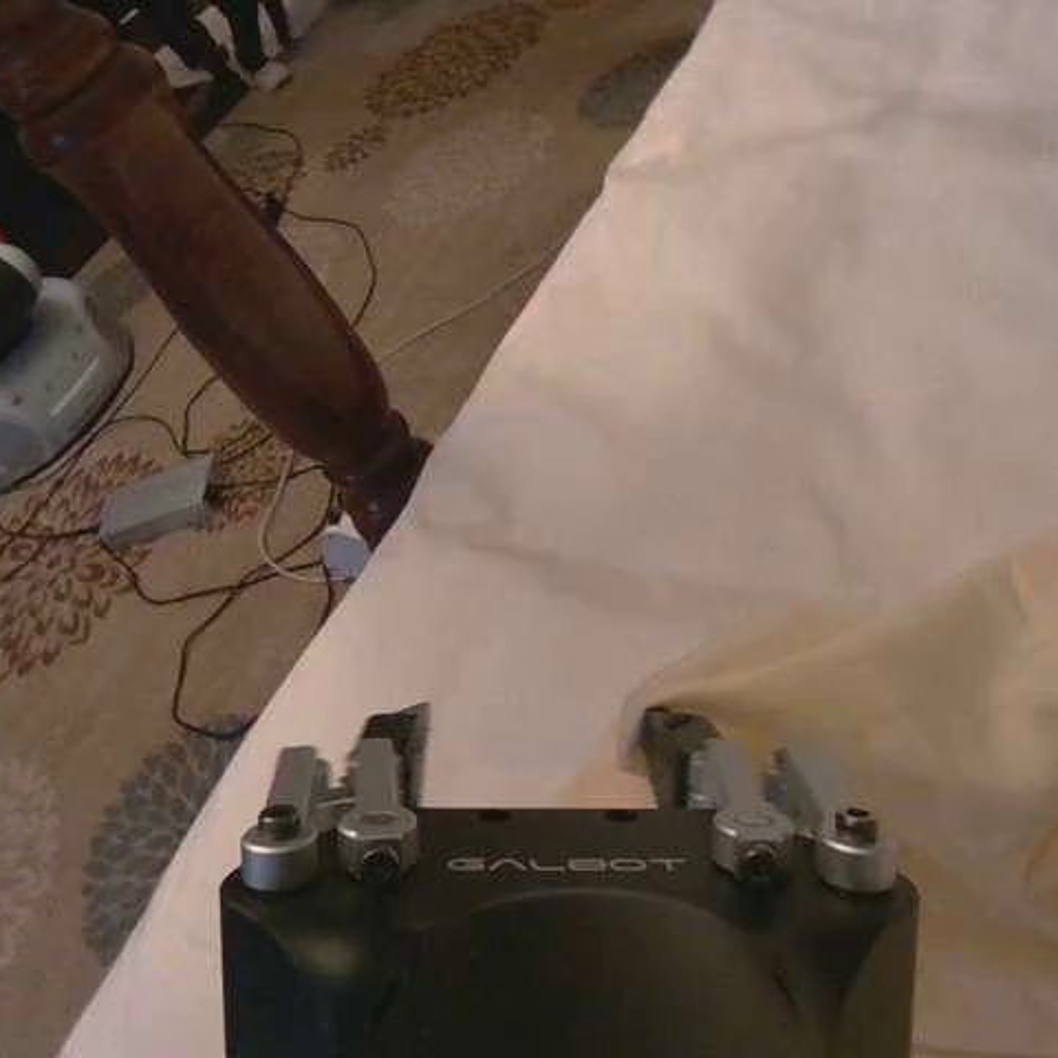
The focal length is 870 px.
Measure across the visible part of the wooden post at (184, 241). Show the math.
Real size ~ 7.9 cm
Endpoints: (145, 275), (240, 193)
Size in pixels = sqrt((240 - 145)**2 + (275 - 193)**2) = 125 px
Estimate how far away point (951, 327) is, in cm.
39.2
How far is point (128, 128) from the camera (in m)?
0.478
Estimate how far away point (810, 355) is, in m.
0.420
